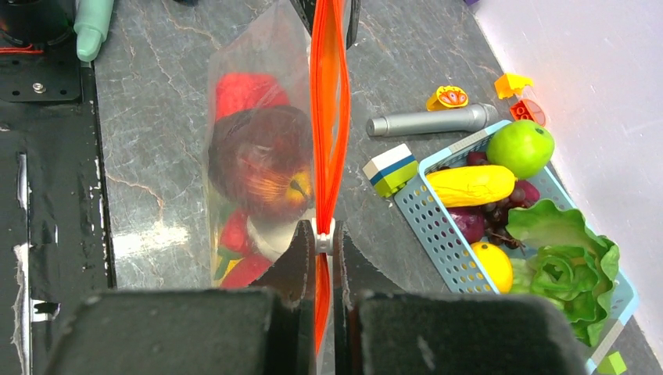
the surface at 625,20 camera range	0.520 m
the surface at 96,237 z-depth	0.335 m
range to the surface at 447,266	0.426 m
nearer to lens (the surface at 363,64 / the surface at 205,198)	the surface at 205,198
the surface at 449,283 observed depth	0.436 m
